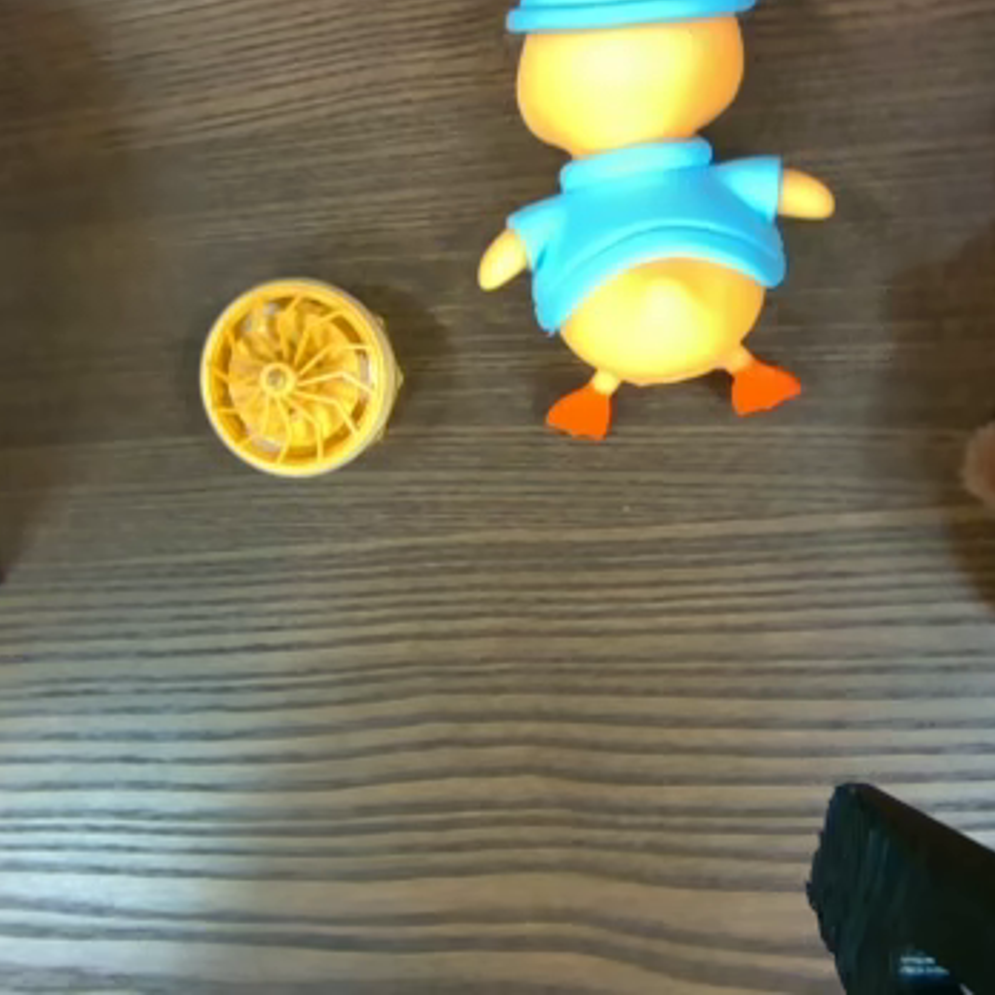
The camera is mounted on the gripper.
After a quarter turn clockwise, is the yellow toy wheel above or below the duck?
Above.
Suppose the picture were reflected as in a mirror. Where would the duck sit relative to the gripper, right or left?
Left.
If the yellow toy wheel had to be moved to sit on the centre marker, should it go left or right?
Right.
